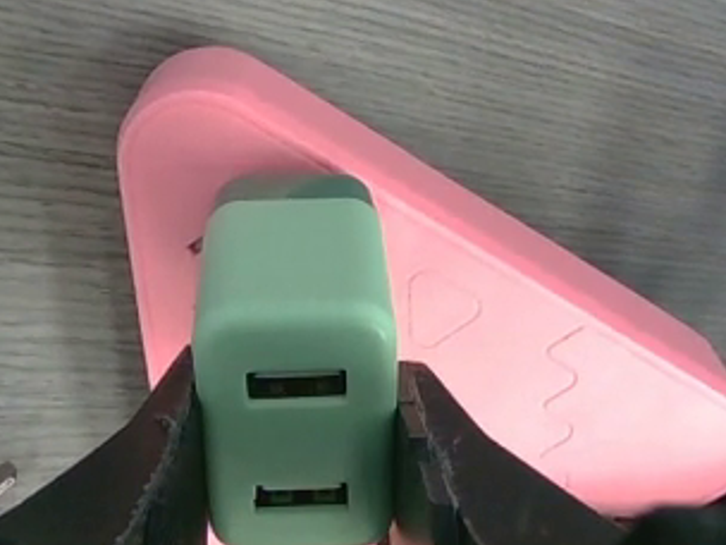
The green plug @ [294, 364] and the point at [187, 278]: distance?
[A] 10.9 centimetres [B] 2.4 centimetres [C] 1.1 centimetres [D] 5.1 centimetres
[D] 5.1 centimetres
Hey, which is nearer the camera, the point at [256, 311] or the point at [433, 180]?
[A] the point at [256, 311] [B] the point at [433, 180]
[A] the point at [256, 311]
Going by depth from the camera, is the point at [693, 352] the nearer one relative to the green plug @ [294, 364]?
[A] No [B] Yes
[A] No
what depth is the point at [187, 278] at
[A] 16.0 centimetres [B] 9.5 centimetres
[A] 16.0 centimetres
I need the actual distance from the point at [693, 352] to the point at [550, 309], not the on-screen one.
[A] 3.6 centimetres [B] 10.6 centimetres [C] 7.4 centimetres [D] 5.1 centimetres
[A] 3.6 centimetres
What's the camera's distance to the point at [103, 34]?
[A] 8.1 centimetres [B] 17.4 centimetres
[B] 17.4 centimetres
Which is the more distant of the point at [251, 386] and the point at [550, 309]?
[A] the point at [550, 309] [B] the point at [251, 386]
[A] the point at [550, 309]
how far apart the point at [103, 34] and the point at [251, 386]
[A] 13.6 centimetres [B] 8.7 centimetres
[B] 8.7 centimetres
